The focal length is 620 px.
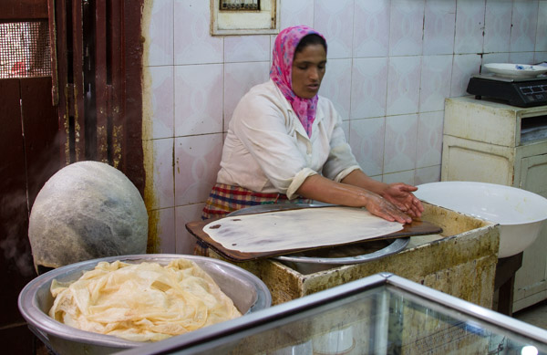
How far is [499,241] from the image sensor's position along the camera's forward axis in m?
2.65

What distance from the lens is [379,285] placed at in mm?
1340

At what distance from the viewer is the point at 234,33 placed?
311 centimetres

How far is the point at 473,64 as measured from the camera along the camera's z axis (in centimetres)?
425

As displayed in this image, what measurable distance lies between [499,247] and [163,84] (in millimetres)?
1703

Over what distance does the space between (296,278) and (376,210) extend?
687 mm

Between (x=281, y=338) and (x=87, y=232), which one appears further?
(x=87, y=232)

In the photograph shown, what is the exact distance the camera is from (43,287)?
178 cm

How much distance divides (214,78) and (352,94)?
93 cm

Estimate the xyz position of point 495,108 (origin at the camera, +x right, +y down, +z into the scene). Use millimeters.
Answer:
(1373, -429, 3863)

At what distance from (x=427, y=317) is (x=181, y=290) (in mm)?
757

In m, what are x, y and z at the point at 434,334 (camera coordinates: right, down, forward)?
(0.33, 0.33, 1.30)

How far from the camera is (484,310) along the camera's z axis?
4.04 feet

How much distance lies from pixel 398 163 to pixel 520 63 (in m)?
1.31

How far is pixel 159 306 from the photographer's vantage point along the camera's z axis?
5.52 feet

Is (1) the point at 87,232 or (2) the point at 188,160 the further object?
(2) the point at 188,160

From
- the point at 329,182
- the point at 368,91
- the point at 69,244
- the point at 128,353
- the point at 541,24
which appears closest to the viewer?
the point at 128,353

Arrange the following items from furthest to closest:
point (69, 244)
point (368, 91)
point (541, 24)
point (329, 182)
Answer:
point (541, 24), point (368, 91), point (329, 182), point (69, 244)

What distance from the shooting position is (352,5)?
3535 millimetres

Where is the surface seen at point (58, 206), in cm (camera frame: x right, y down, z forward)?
(-75, 10, 219)

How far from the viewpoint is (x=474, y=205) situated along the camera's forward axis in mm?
3393

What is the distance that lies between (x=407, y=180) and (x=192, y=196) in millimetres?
1592
